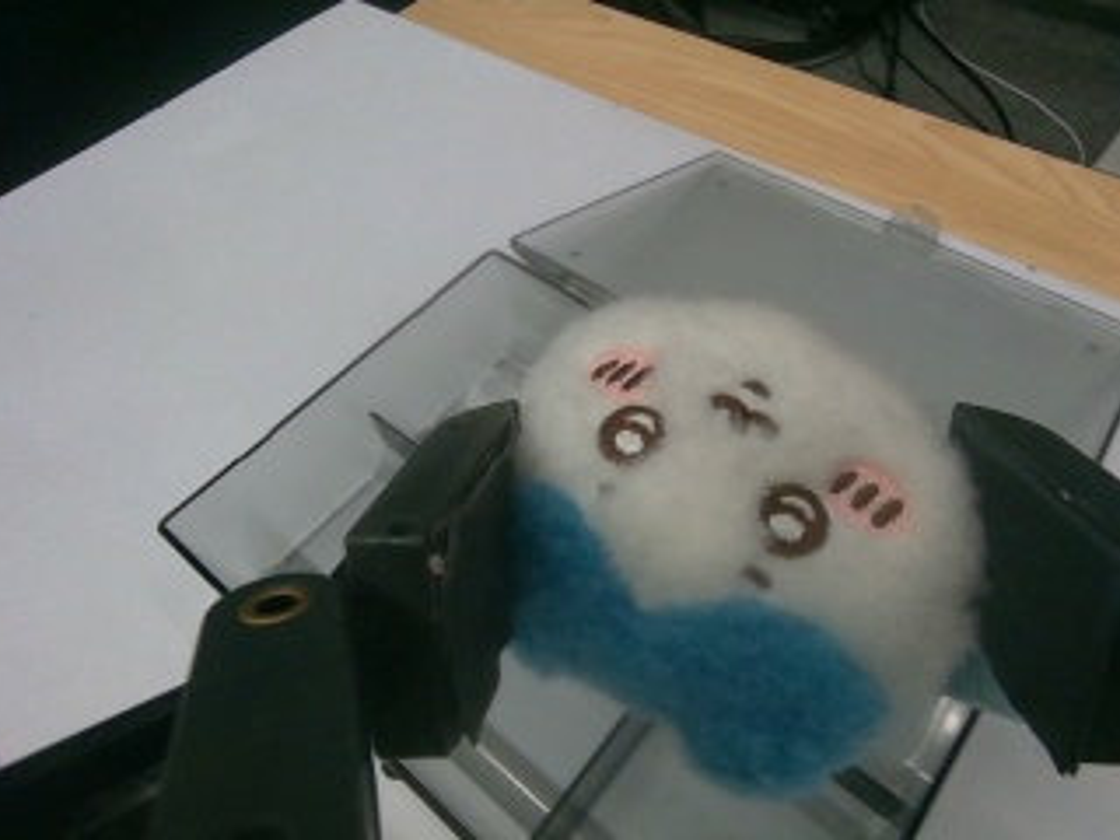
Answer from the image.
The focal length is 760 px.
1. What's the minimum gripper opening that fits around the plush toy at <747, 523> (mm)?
About 52 mm
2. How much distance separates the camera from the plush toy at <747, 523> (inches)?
About 2.8 in
